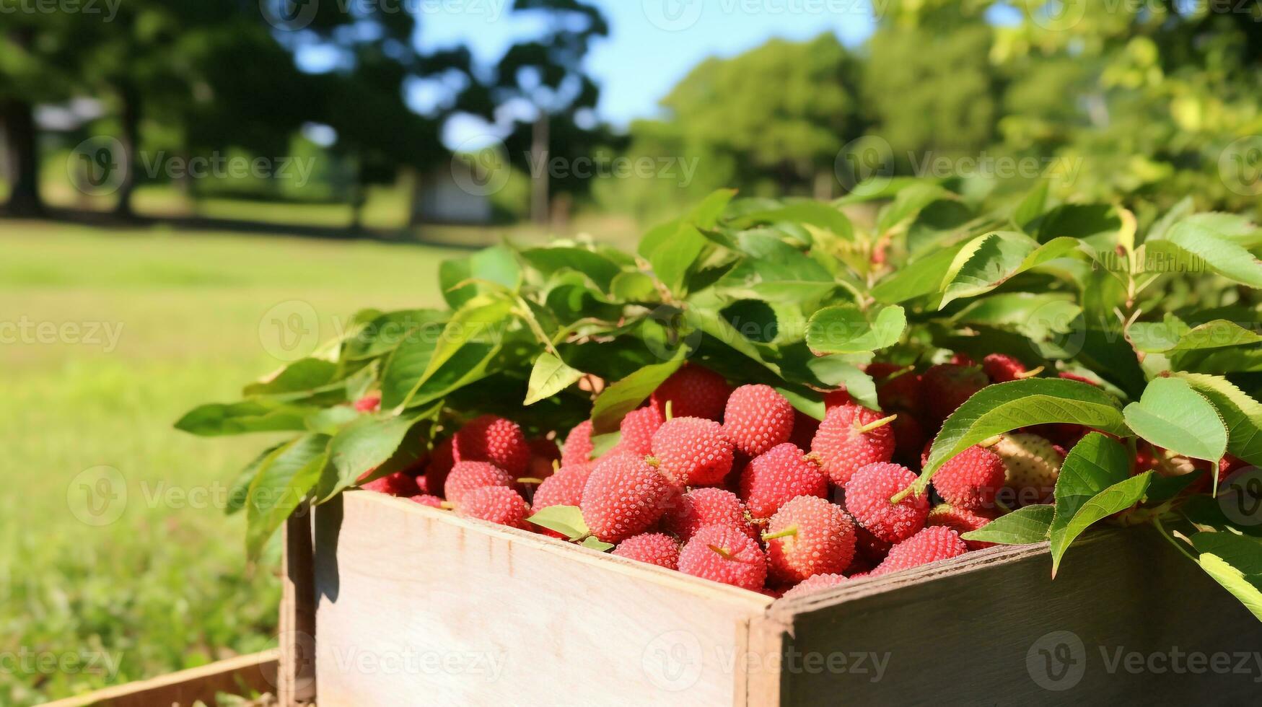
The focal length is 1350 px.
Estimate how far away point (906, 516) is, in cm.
48.9
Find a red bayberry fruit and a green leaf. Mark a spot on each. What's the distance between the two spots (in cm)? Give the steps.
Red bayberry fruit: pixel (809, 539), depth: about 46.8 cm
Green leaf: pixel (1024, 413), depth: about 46.9 cm
Gap in the image plane: about 8.6 cm
Depth gap = 46.9 - 46.8 = 0.1 cm
Straight-line distance = sqrt(gap in the image plane^2 + depth gap^2) = sqrt(8.6^2 + 0.1^2) = 8.6 cm
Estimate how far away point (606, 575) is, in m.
0.450
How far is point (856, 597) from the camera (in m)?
0.417
